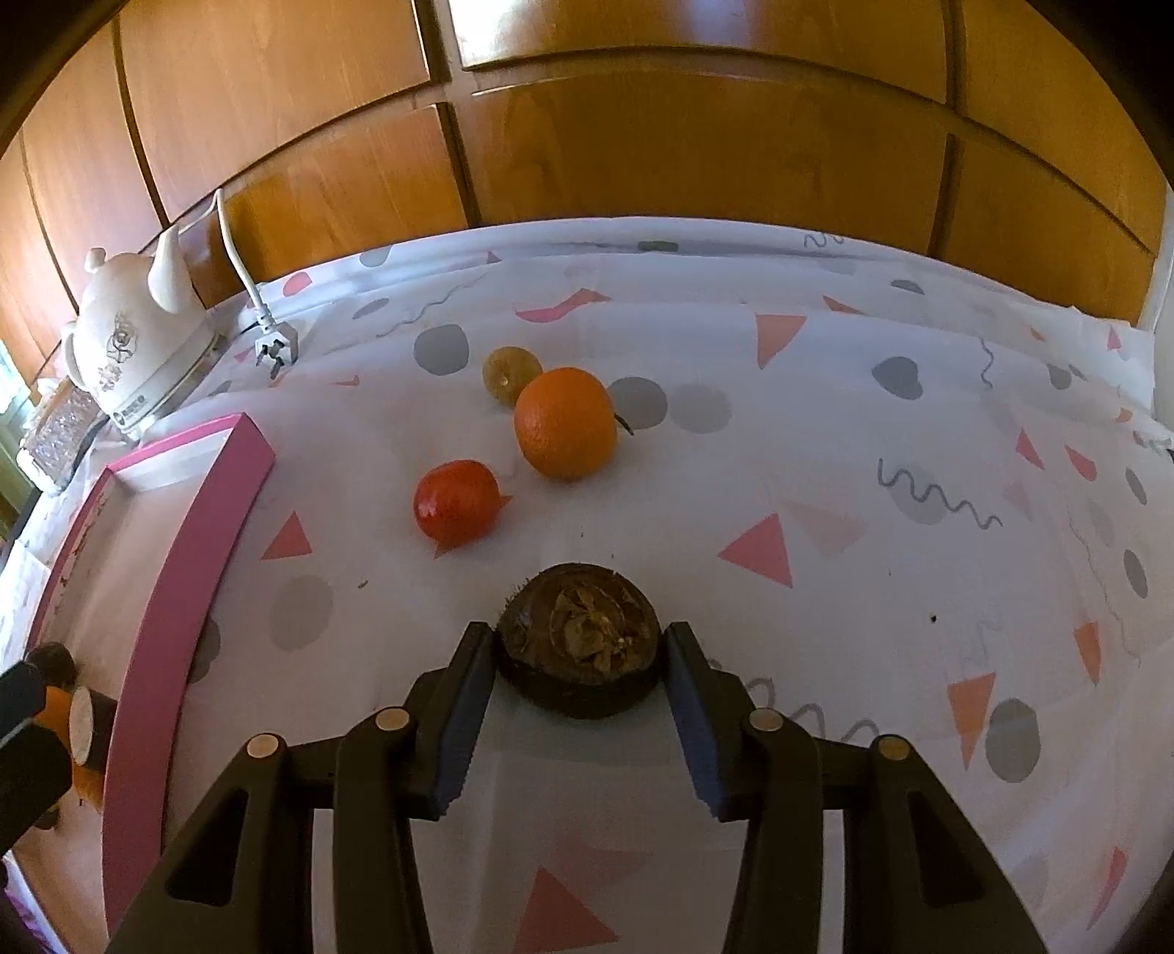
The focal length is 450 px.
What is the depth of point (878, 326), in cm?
17.1
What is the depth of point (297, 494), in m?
0.175
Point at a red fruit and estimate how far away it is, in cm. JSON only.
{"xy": [457, 501], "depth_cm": 14.1}
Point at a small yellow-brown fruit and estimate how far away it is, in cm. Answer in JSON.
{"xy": [512, 375], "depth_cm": 18.3}
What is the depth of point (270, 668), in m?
0.125
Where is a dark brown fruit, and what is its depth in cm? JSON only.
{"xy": [580, 650], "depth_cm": 10.5}
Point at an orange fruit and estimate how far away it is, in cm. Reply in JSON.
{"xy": [566, 423], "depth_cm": 14.6}
